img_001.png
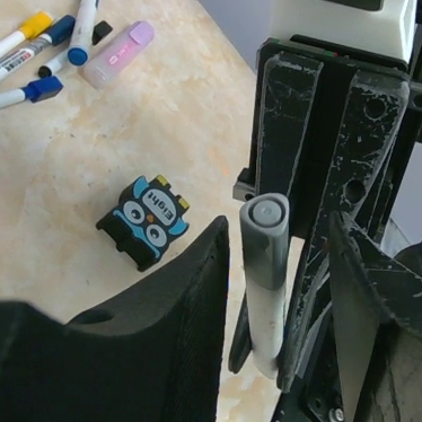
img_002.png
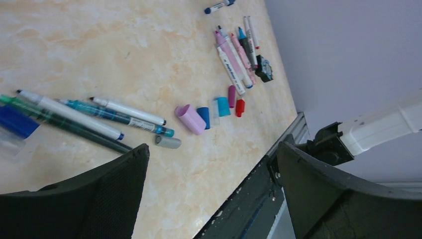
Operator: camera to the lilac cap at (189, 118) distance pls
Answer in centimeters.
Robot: Estimated at 27.5 cm.
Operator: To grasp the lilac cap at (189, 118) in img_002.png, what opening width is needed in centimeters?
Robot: 2.4 cm
